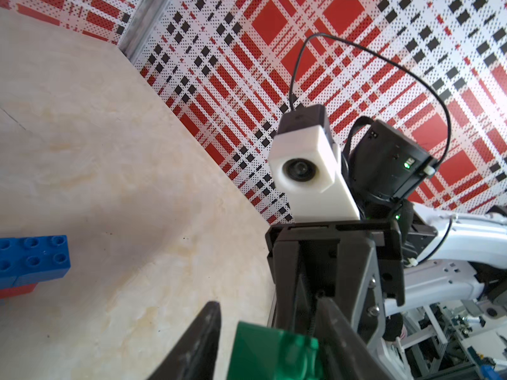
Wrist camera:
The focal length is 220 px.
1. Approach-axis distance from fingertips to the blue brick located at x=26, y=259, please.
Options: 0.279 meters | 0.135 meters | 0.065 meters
0.065 meters
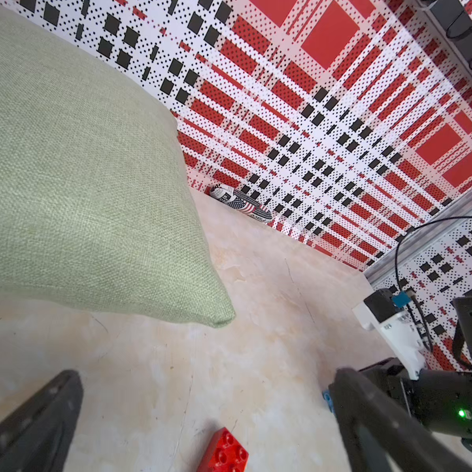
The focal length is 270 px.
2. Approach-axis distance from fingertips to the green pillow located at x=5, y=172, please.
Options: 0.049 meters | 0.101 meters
0.101 meters
